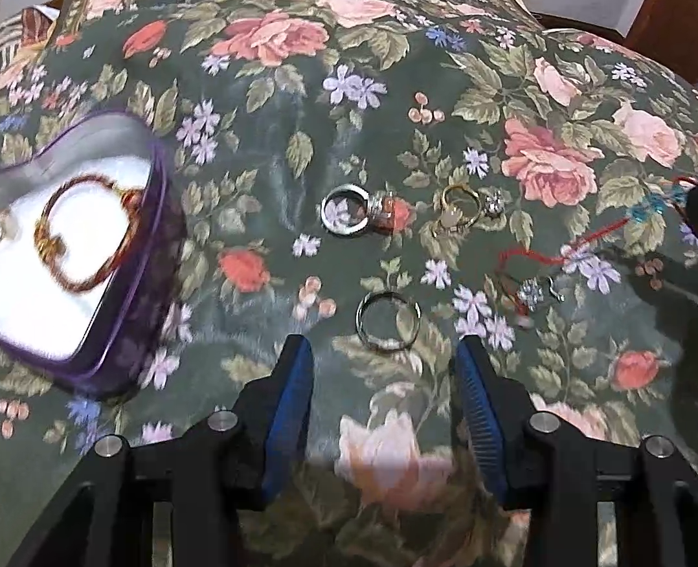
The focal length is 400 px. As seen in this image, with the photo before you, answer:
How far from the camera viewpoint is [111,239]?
0.347ft

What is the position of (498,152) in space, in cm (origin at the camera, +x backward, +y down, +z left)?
(-17.7, -6.3, -7.2)

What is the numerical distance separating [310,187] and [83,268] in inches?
3.69

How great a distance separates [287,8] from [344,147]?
0.11 meters

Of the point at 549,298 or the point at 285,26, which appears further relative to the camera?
the point at 285,26

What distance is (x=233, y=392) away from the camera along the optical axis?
118 millimetres

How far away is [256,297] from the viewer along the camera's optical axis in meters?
0.13

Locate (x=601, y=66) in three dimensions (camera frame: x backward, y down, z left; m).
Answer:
(-0.196, -0.142, -0.166)

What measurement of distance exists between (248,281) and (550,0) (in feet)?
6.79

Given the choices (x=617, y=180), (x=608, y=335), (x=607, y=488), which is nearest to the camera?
(x=607, y=488)

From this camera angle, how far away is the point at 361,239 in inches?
6.07

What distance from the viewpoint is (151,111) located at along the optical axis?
0.524ft

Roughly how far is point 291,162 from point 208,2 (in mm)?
134

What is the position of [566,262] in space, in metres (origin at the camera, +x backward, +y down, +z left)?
(-0.152, -0.008, -0.092)

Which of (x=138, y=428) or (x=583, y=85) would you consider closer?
(x=138, y=428)

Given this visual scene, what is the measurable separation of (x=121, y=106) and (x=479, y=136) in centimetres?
18.0

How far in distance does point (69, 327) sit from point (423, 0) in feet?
1.86

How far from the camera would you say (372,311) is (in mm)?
135

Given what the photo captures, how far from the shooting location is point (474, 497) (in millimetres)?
106

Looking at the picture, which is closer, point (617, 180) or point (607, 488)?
point (607, 488)

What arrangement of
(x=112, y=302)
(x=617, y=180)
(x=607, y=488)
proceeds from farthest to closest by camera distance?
(x=617, y=180)
(x=112, y=302)
(x=607, y=488)

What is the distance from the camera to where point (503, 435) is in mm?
75

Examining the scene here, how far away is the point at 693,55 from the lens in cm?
104.7
